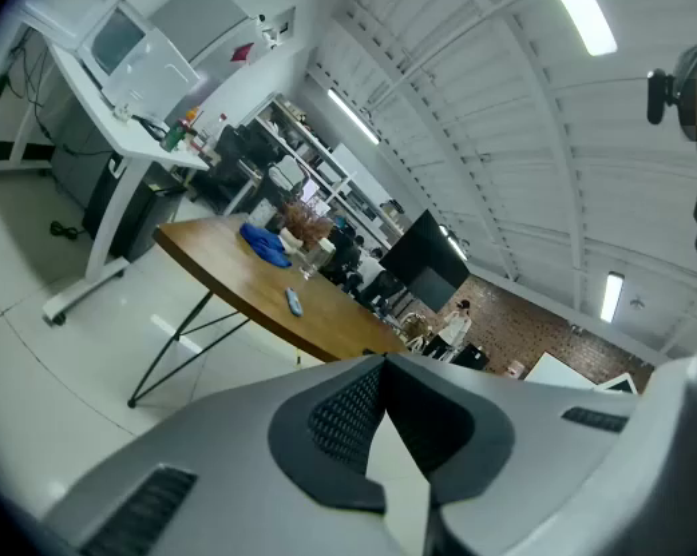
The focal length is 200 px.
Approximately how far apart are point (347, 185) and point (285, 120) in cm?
171.3

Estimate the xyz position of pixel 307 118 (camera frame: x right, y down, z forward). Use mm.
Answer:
(-932, -3153, 3355)

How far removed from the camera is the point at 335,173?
3794 mm

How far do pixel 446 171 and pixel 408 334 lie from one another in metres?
3.693

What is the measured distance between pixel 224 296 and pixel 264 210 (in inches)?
19.17

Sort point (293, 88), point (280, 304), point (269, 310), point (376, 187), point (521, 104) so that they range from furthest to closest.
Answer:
point (376, 187), point (293, 88), point (521, 104), point (280, 304), point (269, 310)

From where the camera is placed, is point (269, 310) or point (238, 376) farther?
point (238, 376)

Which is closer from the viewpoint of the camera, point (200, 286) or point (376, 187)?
point (200, 286)

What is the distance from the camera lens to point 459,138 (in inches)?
80.24

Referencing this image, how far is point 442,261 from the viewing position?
7.089 ft

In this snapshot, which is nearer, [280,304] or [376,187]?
[280,304]

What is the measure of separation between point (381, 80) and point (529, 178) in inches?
94.79

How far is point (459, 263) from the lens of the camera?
226.9cm

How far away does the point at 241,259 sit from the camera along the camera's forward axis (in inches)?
19.86

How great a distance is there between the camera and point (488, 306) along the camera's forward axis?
380.1 cm

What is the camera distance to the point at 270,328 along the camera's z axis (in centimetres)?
42.0

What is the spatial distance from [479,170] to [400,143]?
63.78 inches

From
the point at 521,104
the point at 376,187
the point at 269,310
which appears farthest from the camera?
the point at 376,187

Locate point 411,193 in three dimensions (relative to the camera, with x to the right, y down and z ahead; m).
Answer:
(1.402, -1.939, 4.190)

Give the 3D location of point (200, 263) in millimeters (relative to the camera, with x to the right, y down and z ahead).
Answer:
(-284, -22, 351)

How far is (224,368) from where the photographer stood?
3.364 feet

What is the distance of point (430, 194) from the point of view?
396.0 centimetres

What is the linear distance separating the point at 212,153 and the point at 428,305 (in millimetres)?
3364
